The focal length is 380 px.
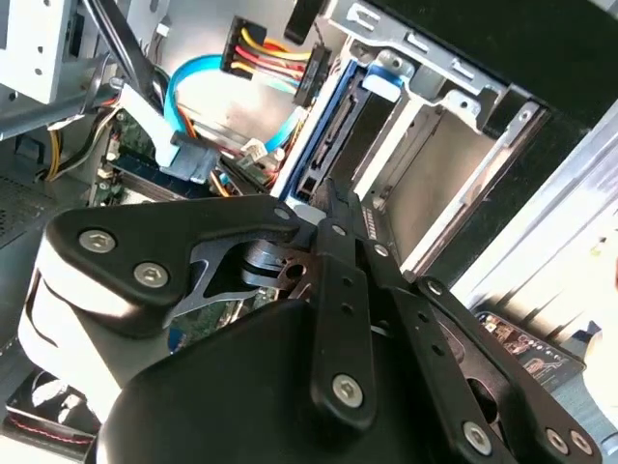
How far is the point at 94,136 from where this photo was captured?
0.338m

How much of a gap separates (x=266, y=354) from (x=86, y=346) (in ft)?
0.102

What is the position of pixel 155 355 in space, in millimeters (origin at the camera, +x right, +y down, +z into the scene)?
(-28, 23, 69)

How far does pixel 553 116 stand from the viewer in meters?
0.156

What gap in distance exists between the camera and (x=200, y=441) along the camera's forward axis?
53 mm

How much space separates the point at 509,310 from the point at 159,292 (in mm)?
434

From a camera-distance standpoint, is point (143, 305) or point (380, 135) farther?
point (380, 135)

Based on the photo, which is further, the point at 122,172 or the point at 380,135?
the point at 122,172

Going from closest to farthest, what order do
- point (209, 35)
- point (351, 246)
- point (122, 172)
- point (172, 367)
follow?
point (172, 367) → point (351, 246) → point (209, 35) → point (122, 172)

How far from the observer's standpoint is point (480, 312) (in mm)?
404

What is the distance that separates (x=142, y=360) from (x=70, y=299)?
0.017 meters

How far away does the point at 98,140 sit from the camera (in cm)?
34.5

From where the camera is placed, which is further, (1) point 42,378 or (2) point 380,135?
(1) point 42,378

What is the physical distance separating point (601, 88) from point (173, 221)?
0.169 metres

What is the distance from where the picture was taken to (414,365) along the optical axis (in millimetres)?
80

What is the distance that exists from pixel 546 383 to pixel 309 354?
1.618 ft

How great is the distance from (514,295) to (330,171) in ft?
1.030

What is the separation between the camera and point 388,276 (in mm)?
115

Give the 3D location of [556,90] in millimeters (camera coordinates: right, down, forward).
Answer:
(100, -56, 152)

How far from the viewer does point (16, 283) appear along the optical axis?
318 mm

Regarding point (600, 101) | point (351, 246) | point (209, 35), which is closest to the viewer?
point (351, 246)

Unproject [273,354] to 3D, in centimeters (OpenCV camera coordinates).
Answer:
(-0.7, 2.4, 7.2)

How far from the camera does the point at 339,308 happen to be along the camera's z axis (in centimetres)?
8.2
